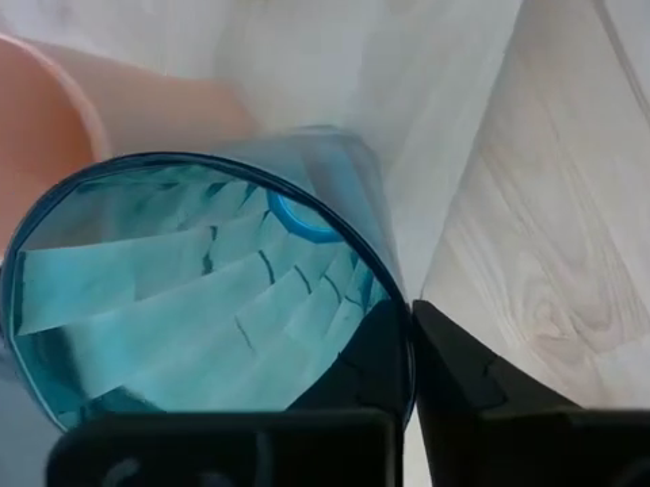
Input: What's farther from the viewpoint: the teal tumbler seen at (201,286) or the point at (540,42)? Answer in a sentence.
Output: Depth comparison of the teal tumbler seen at (201,286) and the point at (540,42): the farther is the point at (540,42).
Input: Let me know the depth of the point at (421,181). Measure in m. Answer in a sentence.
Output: The point at (421,181) is at a depth of 0.24 m.
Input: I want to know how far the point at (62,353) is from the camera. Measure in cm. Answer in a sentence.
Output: The distance between the lens and the point at (62,353) is 12 cm.
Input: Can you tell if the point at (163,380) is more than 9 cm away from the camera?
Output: yes
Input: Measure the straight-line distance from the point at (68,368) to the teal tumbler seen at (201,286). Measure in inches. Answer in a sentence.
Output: The point at (68,368) and the teal tumbler seen at (201,286) are 2 in apart.
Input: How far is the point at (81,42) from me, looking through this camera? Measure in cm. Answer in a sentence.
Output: The point at (81,42) appears at a camera distance of 32 cm.
